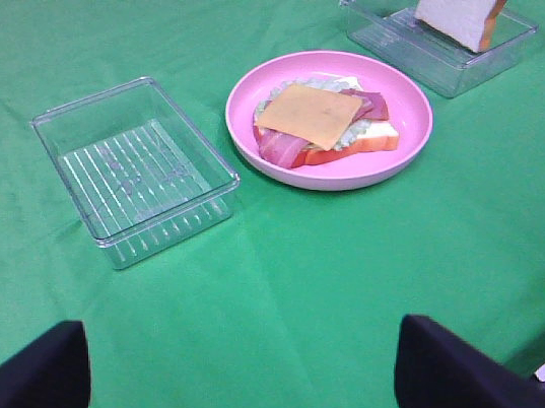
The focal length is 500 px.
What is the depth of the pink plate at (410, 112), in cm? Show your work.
Actual size ≈ 20.7 cm
Edges: (226, 120), (431, 120)
Apparent size = 431 − 226 = 205 px
Distance from the camera = focal length × actual size ÷ apparent size = 500 × 20.7 ÷ 205 = 50.5 cm
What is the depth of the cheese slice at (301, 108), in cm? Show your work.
Actual size ≈ 8.3 cm
Edges: (274, 99), (347, 125)
Apparent size = √((347 − 274)² + (125 − 99)²) = 77 px
Distance from the camera = focal length × actual size ÷ apparent size = 500 × 8.3 ÷ 77 = 53.9 cm
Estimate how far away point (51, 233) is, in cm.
46.5
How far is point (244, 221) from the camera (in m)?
0.467
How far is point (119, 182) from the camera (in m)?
0.505
